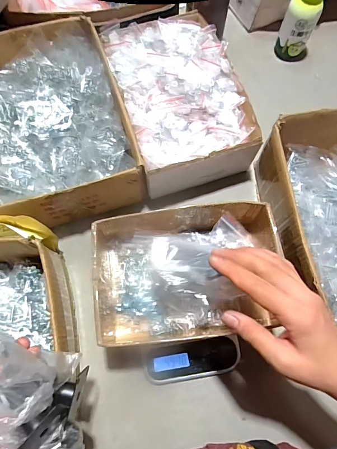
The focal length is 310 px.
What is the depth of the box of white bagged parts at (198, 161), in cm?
56.2
